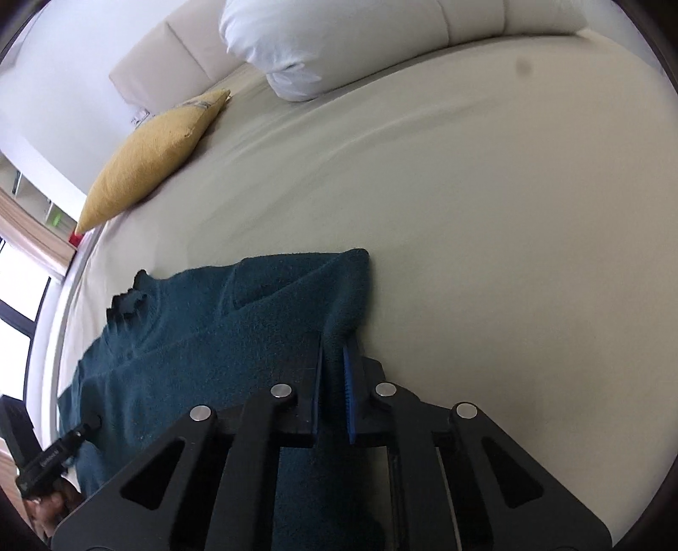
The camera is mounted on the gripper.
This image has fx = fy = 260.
### Could you estimate how far the point at x=536, y=205 is from the camera? Tell me briefly.
Roughly 10.1 cm from the viewpoint.

### Pick the nearer of the point at x=287, y=285 and the point at x=417, y=313. Answer in a sentence.
The point at x=417, y=313 is the nearer one.

### please estimate depth for the point at x=198, y=269
Tell me briefly.
About 20.0 cm.

### Camera distance of the point at x=371, y=107? Tell me briefly.
Roughly 20.0 cm from the viewpoint.

### Is the point at x=180, y=112 nearer the camera than the point at x=307, y=72, or is it the reverse? Tell me briefly.
The point at x=307, y=72.

